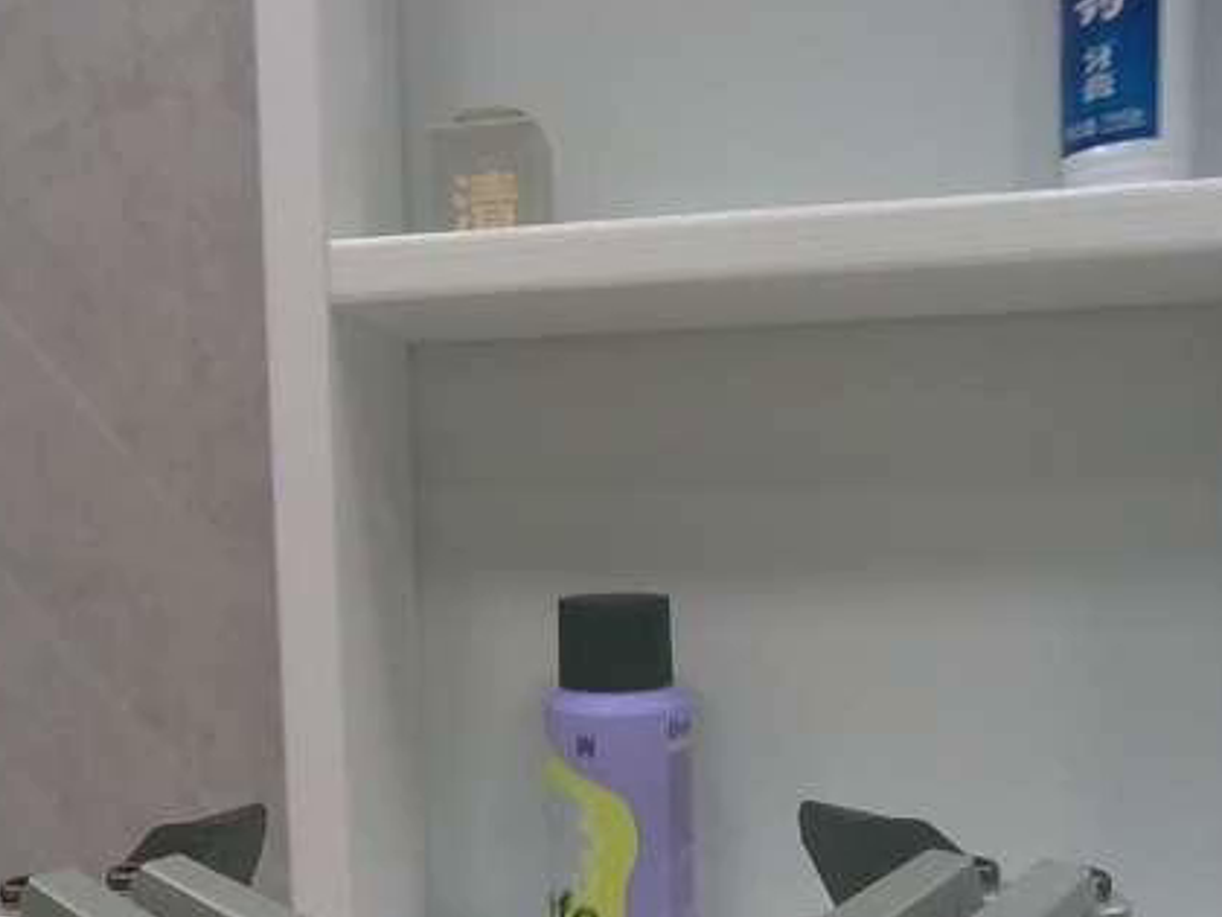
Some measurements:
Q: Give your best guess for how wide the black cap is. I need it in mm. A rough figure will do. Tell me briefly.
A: For the black cap, the width is 33 millimeters.
